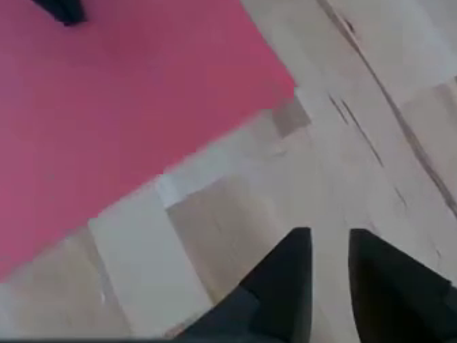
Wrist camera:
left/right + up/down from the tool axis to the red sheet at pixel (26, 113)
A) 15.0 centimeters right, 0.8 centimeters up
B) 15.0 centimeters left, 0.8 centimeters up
B

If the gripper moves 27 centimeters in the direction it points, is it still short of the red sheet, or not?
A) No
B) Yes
A

